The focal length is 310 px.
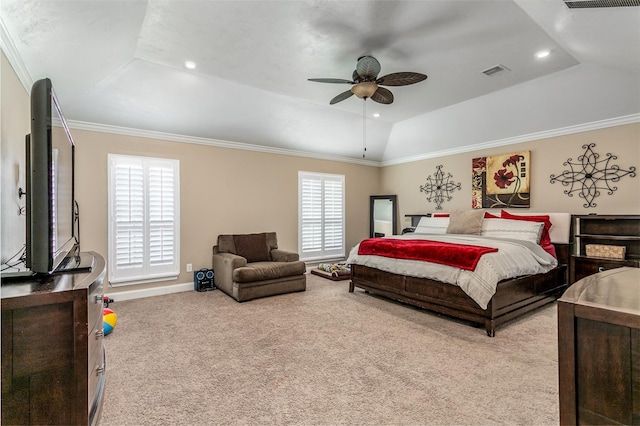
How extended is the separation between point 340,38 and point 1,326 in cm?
305

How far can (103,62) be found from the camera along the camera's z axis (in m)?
3.02

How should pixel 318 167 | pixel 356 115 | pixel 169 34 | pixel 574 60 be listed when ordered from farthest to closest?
pixel 318 167, pixel 356 115, pixel 574 60, pixel 169 34

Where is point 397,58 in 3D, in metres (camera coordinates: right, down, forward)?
(0.84, -1.67, 3.30)

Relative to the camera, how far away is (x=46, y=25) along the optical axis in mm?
2119

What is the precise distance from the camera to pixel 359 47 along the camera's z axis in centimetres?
306

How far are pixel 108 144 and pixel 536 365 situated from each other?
5.38 m

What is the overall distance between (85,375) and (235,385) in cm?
116

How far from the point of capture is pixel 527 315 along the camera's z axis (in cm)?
355

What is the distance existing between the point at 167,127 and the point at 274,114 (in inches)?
62.0

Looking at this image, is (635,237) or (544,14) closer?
(544,14)

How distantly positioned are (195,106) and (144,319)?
2.79 meters

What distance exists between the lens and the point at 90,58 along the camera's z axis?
9.24 ft

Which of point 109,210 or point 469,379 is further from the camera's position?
point 109,210

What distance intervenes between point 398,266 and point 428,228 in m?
1.81

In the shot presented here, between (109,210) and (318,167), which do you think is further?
(318,167)

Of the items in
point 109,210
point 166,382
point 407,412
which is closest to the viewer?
point 407,412

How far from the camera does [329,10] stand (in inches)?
98.0

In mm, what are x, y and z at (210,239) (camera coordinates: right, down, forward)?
(-1789, 433, 4984)

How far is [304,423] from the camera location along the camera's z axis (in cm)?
177

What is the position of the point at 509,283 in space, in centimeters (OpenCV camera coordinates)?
(200, 75, 323)

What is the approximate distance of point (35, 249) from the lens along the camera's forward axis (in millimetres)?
1311

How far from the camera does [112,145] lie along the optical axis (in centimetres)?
421
